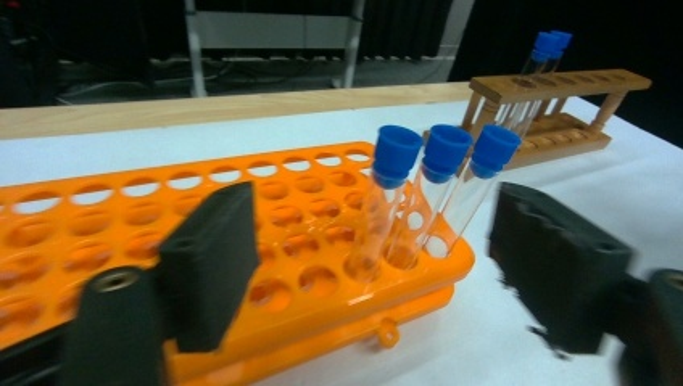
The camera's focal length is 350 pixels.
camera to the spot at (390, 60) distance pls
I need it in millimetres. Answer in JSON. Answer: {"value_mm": 2503}
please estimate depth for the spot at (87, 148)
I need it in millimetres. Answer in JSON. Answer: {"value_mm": 284}
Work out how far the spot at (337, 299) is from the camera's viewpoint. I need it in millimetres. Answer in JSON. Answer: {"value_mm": 152}
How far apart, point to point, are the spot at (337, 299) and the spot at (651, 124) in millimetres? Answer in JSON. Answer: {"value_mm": 1068}
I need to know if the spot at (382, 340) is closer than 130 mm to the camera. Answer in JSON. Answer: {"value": false}
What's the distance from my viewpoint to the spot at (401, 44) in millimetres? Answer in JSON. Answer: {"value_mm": 2456}
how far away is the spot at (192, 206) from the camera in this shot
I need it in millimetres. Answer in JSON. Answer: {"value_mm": 188}
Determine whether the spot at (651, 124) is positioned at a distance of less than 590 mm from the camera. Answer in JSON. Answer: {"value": false}
